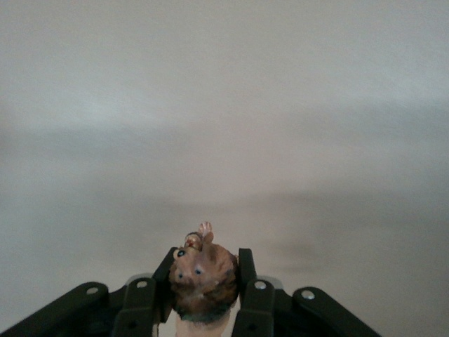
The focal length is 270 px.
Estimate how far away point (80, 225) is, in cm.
30.5
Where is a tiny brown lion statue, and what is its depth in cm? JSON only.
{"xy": [204, 277], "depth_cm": 11.6}
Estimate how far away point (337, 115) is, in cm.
25.2
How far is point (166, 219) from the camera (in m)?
0.29
